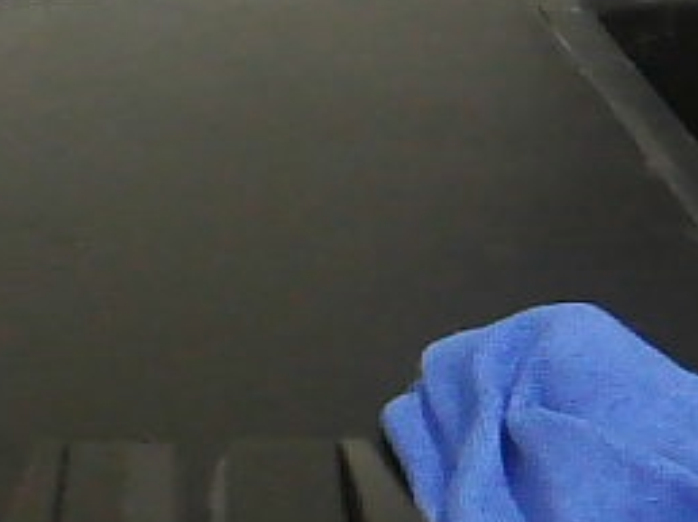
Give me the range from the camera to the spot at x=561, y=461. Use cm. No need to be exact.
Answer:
32
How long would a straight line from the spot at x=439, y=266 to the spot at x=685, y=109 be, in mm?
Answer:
311
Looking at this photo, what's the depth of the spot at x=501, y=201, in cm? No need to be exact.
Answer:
52
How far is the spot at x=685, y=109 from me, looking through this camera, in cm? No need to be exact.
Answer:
74
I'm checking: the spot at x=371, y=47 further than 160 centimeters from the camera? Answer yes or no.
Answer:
no
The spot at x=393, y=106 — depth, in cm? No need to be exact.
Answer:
59
